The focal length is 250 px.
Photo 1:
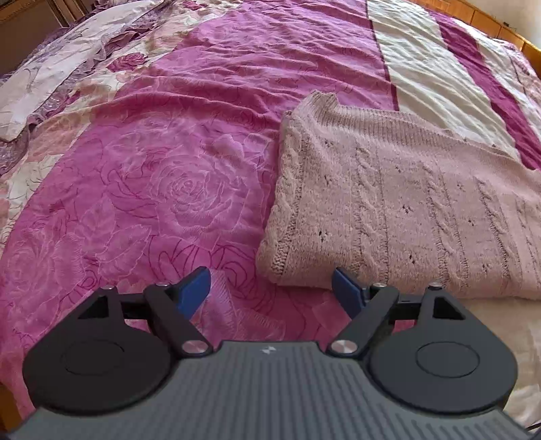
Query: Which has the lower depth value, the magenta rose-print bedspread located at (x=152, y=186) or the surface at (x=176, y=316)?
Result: The surface at (x=176, y=316) is the nearer one.
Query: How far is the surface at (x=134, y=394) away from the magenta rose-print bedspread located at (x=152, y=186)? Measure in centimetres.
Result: It comes to 21.4 cm.
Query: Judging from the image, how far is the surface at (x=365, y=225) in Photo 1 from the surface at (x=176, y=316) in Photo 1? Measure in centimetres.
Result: Estimated: 15.6 cm.
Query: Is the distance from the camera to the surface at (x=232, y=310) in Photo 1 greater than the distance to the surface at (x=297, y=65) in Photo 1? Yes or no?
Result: no
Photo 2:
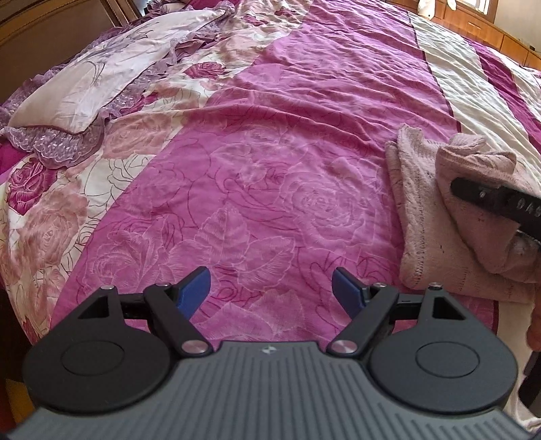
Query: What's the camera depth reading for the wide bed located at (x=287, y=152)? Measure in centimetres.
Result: The wide bed located at (x=287, y=152) sits about 30.0 cm away.
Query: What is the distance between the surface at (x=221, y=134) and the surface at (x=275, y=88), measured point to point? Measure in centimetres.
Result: 15.7 cm
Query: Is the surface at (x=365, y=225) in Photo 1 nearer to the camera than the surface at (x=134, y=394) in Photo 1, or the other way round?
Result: The surface at (x=134, y=394) in Photo 1.
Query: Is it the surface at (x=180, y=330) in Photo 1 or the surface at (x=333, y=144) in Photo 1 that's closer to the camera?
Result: the surface at (x=180, y=330) in Photo 1
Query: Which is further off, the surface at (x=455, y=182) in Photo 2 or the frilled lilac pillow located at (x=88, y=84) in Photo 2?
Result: The frilled lilac pillow located at (x=88, y=84) in Photo 2 lies farther out.
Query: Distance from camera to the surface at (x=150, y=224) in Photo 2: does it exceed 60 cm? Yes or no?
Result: no
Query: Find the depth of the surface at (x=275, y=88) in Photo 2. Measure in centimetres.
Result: About 40.4 cm.
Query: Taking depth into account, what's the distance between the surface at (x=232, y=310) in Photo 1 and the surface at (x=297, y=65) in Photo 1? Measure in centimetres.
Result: Just about 38.0 cm.
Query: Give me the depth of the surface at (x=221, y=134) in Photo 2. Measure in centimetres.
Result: Maybe 32.5 cm.
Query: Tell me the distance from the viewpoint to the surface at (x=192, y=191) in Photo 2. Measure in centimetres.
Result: It's roughly 26.0 cm from the lens.
